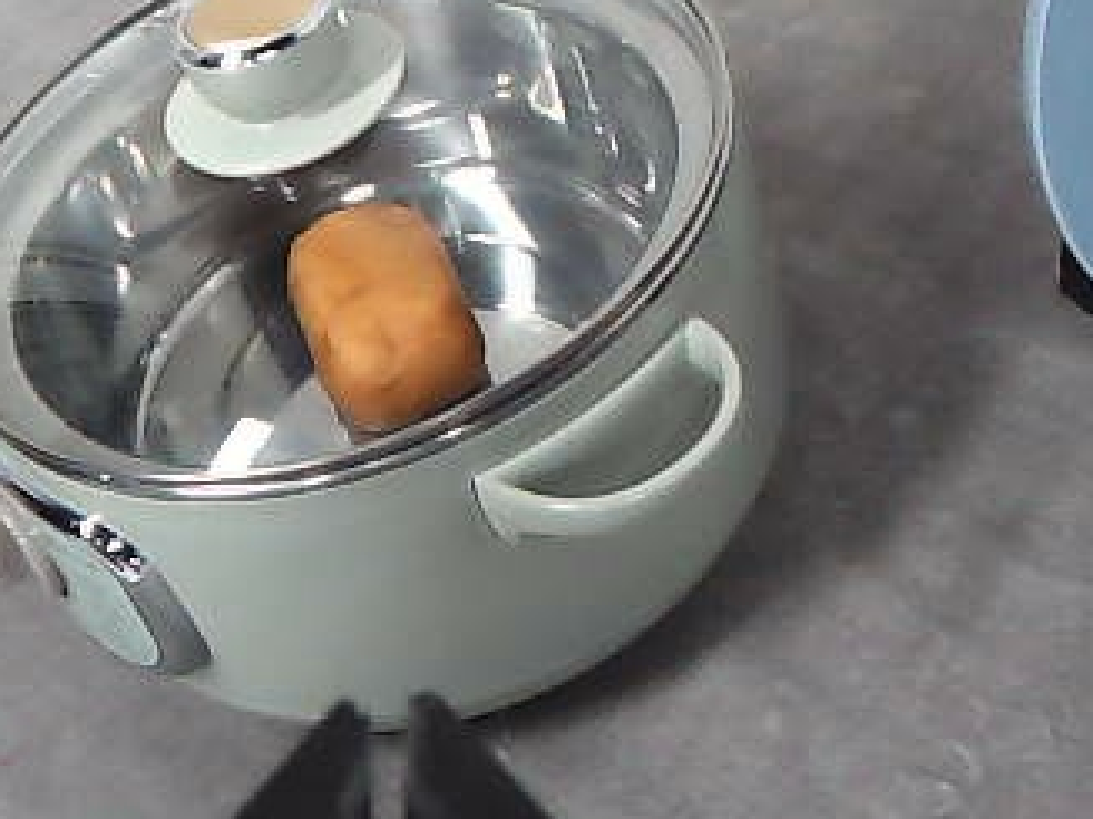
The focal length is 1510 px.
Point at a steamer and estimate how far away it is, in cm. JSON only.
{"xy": [392, 489], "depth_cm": 36.4}
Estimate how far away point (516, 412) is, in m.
0.362
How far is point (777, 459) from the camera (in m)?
0.493
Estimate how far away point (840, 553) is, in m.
0.463
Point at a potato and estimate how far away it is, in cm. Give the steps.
Location: (386, 319)
Edge pixels: (309, 343), (458, 283)
Span in pixels = √((458 - 309)² + (343 - 283)²) = 161 px
Real span ≈ 4.9 cm
Distance from the camera = focal length × real span / span in pixels = 1510 × 4.9 / 161 = 46.0 cm
